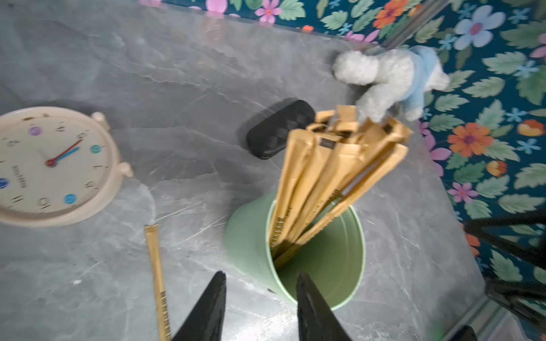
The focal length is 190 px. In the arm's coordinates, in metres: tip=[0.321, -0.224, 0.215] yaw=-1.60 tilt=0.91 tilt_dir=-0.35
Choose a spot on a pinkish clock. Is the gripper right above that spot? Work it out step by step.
Pinkish clock: at (53, 165)
Spot straight below the gripper: (209, 262)
Gap right in the image ~ -0.184 m
Gap up in the image ~ 0.096 m
Image right, in the arm's axes = (cos(yaw), sin(yaw)) = (cos(-1.60), sin(-1.60)) = (-0.029, -1.000)
Image up, in the arm's axes = (-sin(yaw), cos(yaw)) = (1.000, -0.029)
Move = gap right * image right + gap up * image up = -0.184 * (-0.029, -1.000) + 0.096 * (1.000, -0.029) = (0.101, 0.181) m
Goal = tip + move = (0.321, -0.224) + (0.101, 0.181) = (0.422, -0.043) m
Length of the move = sqrt(0.101**2 + 0.181**2) = 0.207 m
Lined up (within 0.02 m)? 0.207 >= 0.02, so no
